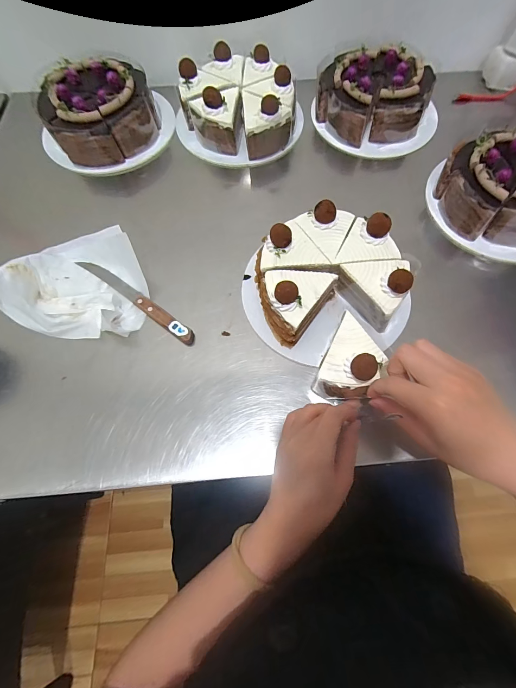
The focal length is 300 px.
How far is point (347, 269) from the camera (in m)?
0.325
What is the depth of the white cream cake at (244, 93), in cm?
47.6
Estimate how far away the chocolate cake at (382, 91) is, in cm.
48.8
